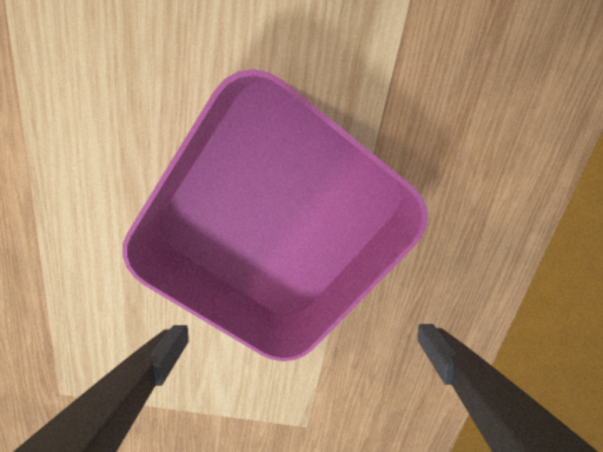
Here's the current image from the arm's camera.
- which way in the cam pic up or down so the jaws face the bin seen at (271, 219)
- up
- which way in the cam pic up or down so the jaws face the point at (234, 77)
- up
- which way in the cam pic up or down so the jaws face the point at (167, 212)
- up
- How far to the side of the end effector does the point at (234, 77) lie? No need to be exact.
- left 4 cm
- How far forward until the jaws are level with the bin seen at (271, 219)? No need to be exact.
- 15 cm
